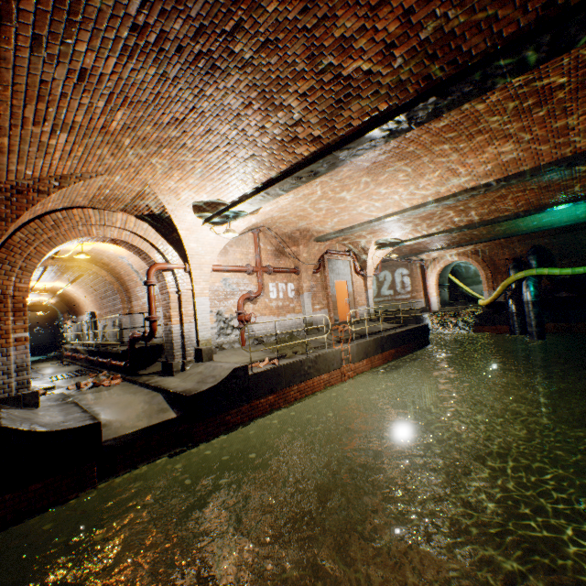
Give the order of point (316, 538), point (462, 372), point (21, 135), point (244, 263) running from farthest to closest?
point (462, 372), point (244, 263), point (316, 538), point (21, 135)

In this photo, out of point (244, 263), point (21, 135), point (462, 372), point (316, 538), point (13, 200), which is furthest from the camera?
point (462, 372)

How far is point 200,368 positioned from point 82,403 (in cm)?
284

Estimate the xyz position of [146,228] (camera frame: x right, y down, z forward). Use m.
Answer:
(-4.22, -1.85, 8.41)

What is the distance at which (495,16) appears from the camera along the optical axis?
3195mm

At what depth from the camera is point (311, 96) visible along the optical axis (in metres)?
4.30

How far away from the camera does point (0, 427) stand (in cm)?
443

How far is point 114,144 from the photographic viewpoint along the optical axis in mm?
5109

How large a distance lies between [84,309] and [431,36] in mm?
23308

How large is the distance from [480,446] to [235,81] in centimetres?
1579

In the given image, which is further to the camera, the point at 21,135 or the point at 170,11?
the point at 21,135

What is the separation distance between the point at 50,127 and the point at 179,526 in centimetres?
784

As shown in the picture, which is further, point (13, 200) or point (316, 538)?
point (316, 538)

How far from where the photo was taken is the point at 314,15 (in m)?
3.22

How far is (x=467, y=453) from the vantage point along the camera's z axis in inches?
478

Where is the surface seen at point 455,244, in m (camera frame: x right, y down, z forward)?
(9.69, -2.87, 17.47)

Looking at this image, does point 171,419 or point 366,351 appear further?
point 366,351

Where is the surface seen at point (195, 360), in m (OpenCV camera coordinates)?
(-2.97, 2.05, 8.92)

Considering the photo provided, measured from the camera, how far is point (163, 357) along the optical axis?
35.6ft

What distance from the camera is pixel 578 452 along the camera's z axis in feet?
39.0

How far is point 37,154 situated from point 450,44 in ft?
20.9

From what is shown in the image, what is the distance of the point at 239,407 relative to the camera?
7488mm

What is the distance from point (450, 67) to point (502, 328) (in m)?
18.8
